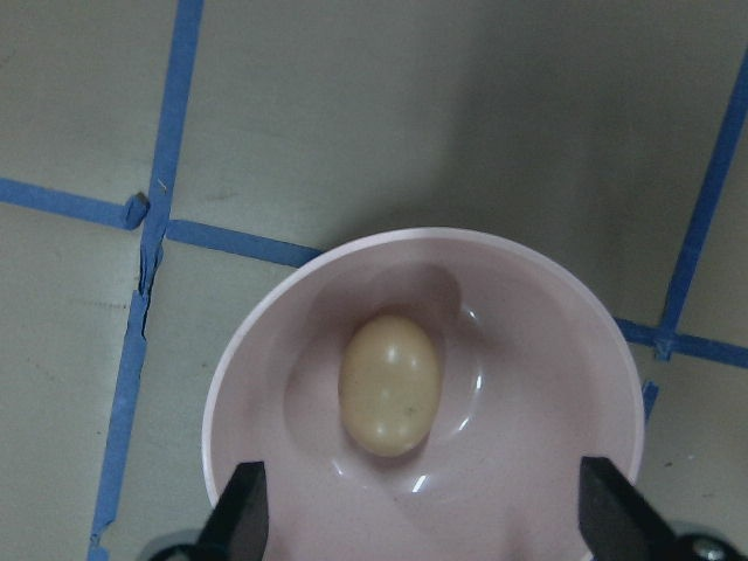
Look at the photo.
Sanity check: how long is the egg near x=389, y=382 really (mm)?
~55 mm
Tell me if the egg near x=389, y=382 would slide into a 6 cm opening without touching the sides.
yep
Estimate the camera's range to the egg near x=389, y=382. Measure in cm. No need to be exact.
~20 cm
